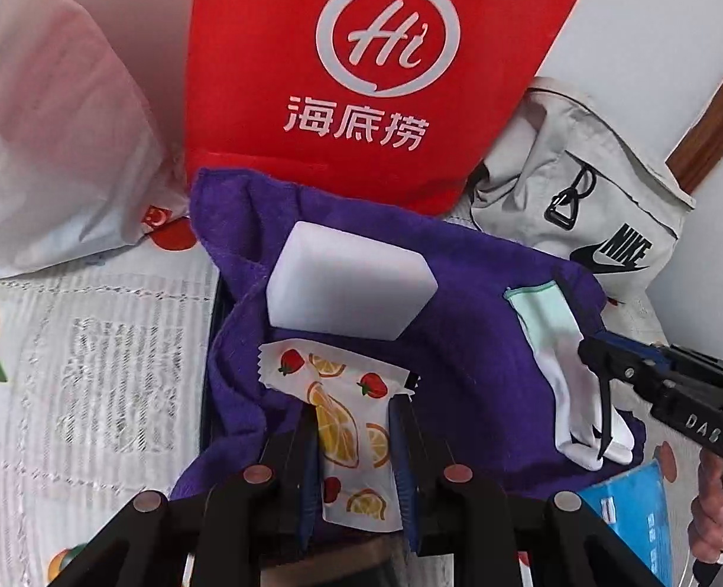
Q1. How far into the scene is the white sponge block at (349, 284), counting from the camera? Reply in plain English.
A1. From where the picture was taken, the white sponge block at (349, 284) is about 18.2 cm away.

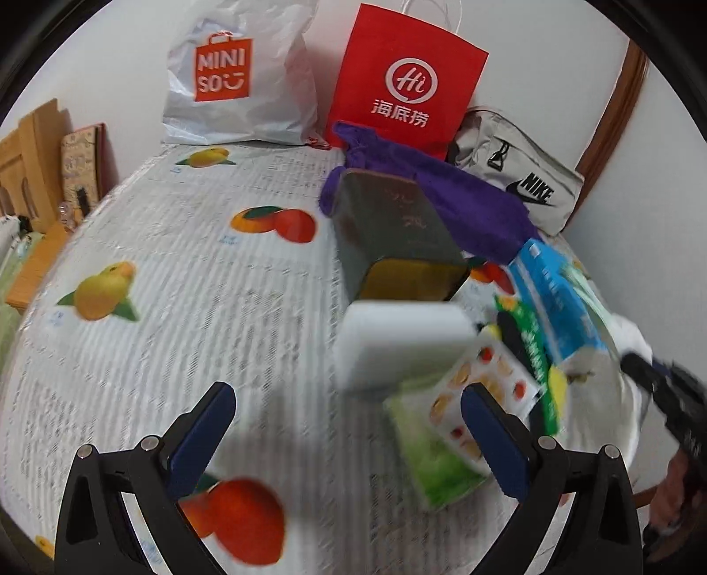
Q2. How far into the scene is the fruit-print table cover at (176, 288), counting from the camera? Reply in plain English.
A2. From where the picture was taken, the fruit-print table cover at (176, 288) is about 17.5 cm away.

